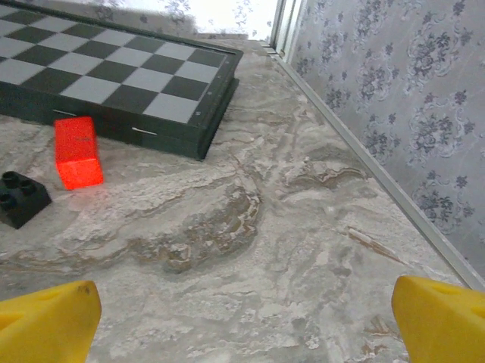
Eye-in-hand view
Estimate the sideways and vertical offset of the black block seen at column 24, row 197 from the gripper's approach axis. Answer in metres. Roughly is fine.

Left by 0.16 m, then down by 0.03 m.

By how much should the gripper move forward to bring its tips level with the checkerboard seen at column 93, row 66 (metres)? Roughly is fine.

0.26 m.

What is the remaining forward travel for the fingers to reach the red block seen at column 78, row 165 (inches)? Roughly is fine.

6 in.

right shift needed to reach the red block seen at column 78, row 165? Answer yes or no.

No.

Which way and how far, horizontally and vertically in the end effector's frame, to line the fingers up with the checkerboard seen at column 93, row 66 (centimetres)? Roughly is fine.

Left by 16 cm, then up by 5 cm.

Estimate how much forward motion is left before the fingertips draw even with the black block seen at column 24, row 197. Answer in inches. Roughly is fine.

5 in.

